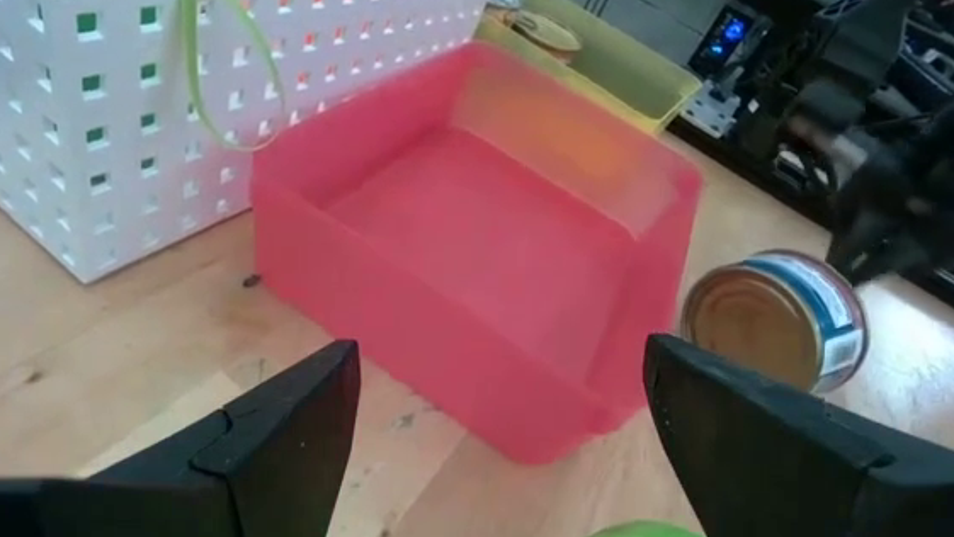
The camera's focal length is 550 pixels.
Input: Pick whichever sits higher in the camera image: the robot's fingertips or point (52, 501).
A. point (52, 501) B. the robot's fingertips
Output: B. the robot's fingertips
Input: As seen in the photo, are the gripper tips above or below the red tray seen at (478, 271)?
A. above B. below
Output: B. below
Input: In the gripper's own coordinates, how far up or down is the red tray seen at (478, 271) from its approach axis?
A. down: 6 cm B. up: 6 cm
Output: A. down: 6 cm
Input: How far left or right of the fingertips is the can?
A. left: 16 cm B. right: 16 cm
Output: B. right: 16 cm
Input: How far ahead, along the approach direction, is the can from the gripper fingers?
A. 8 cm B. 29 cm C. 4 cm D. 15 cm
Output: D. 15 cm
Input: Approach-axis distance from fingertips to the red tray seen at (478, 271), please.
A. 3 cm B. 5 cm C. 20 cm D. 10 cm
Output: C. 20 cm
